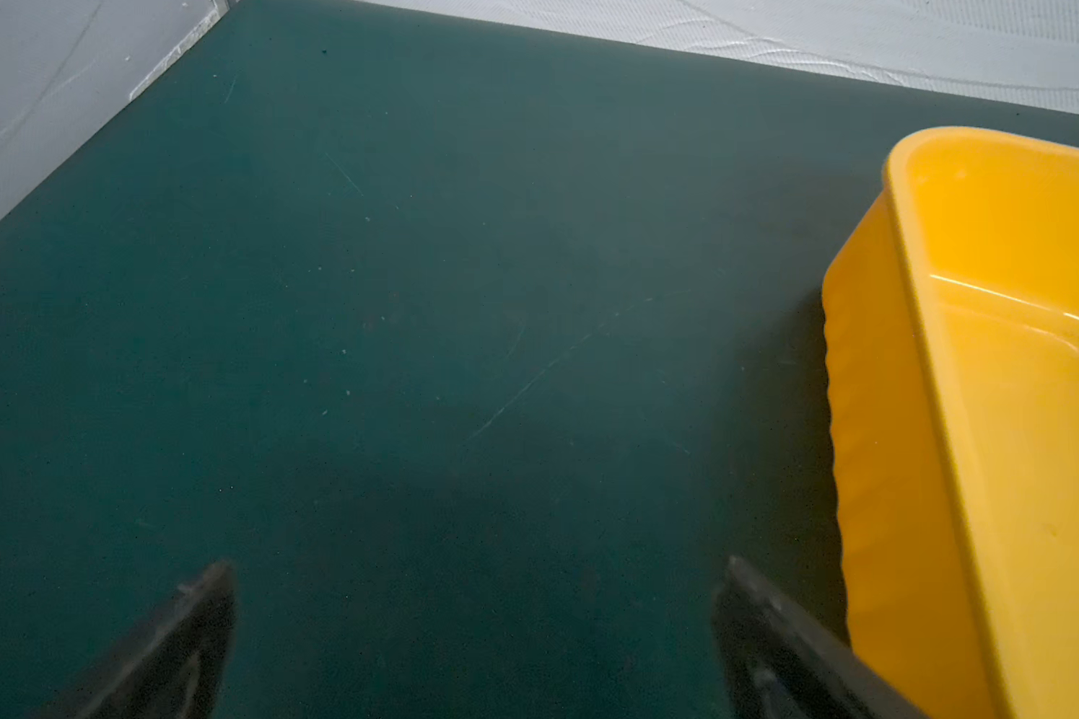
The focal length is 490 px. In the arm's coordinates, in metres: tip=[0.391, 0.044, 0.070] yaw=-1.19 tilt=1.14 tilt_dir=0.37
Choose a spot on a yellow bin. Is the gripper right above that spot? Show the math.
Yellow bin: at (997, 290)
Spot straight below the gripper: (459, 644)
Gap right in the image ≈ 0.243 m
Gap up in the image ≈ 0.125 m
Image right, in the arm's axes = (cos(yaw), sin(yaw)) = (cos(-1.19), sin(-1.19)) = (0.372, -0.928)
Image up, in the arm's axes = (-sin(yaw), cos(yaw)) = (0.928, 0.372)
Move = gap right * image right + gap up * image up = 0.243 * (0.372, -0.928) + 0.125 * (0.928, 0.372) = (0.206, -0.179) m
Target = tip + move = (0.391, 0.044) + (0.206, -0.179) = (0.597, -0.135) m
Length of the move = sqrt(0.206^2 + (-0.179)^2) = 0.273 m
Lined up (within 0.02 m)? 0.273 >= 0.02, so no
